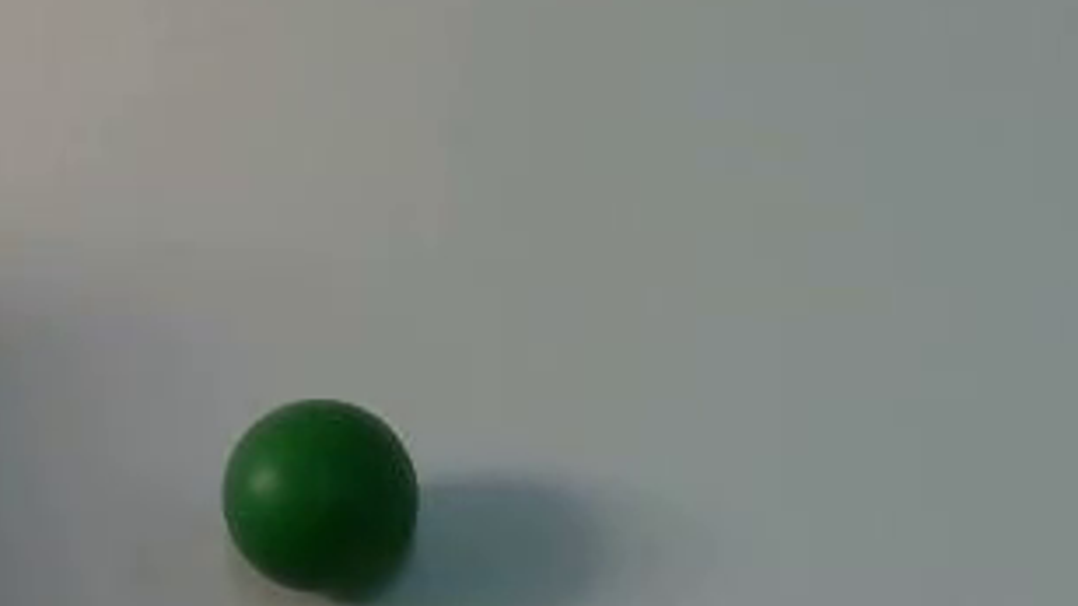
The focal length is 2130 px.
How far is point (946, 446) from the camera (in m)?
0.505
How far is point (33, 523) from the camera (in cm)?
50.3
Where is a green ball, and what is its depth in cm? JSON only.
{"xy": [320, 485], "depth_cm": 45.3}
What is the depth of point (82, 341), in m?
0.541
